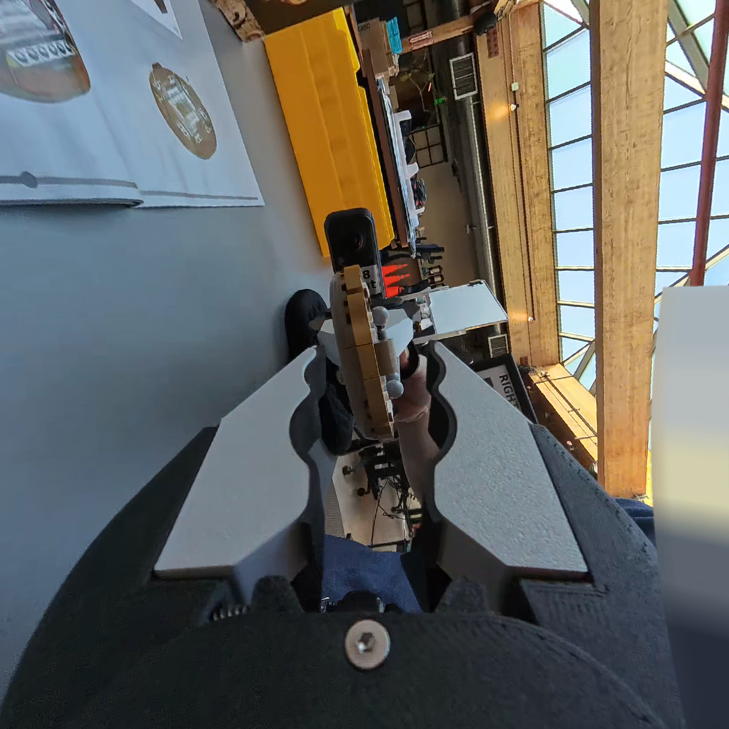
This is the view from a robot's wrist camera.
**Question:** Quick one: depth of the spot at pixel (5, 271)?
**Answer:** 12.9 cm

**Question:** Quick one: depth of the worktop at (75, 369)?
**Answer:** 14.5 cm

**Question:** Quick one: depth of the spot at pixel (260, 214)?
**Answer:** 36.0 cm

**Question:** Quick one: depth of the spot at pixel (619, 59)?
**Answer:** 355.7 cm

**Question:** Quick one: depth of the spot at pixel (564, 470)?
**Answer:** 7.8 cm

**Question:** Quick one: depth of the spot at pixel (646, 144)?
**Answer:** 376.3 cm

